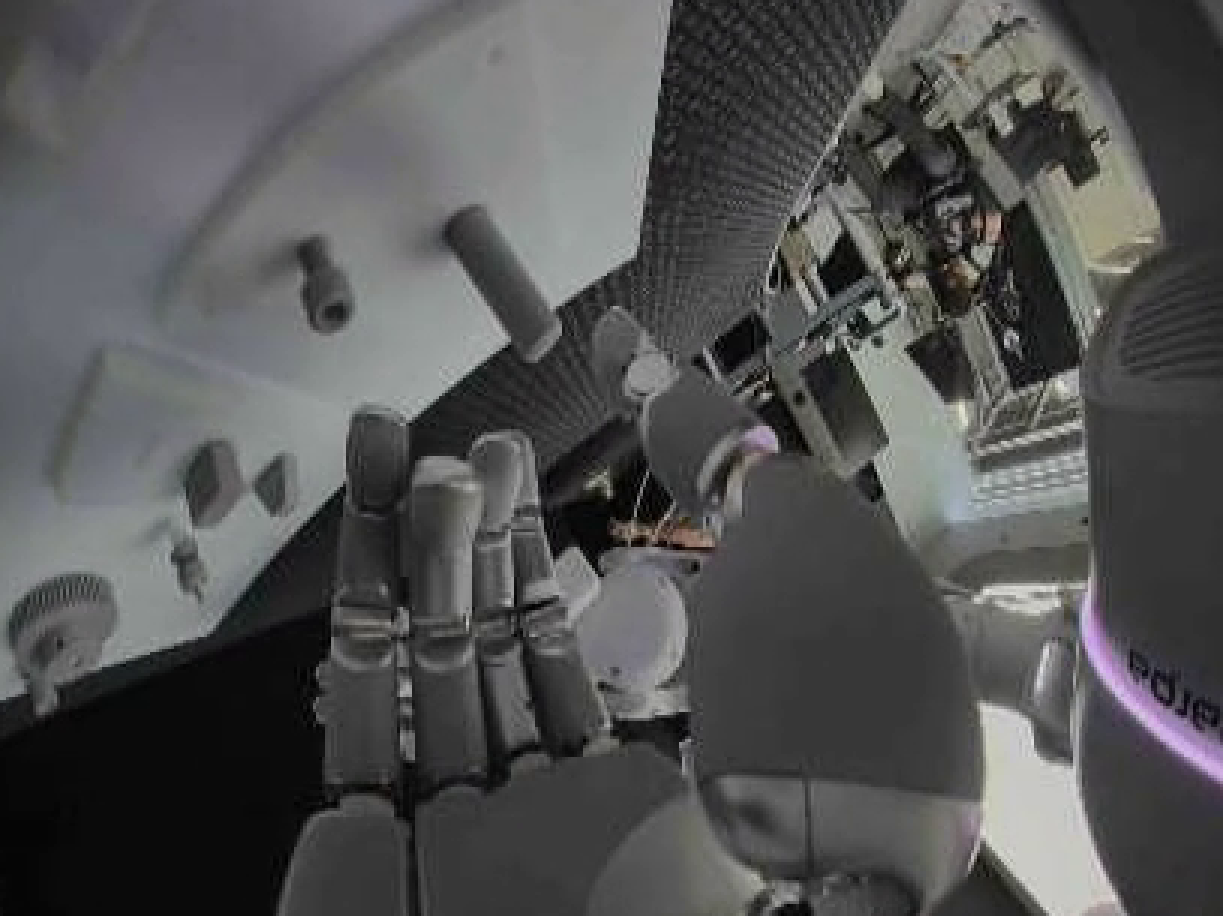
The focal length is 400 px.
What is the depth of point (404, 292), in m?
0.129
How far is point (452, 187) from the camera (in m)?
0.103
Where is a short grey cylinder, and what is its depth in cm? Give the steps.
Position in the image: (479, 244)
Opposite edges: (458, 216), (548, 351)
Apparent size = sqrt((548 - 458)^2 + (351 - 216)^2) = 162 px
Physical size: about 4.9 cm
Depth = focal length * physical size / apparent size = 400 * 4.9 / 162 = 12.1 cm
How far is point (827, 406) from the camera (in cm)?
118.5
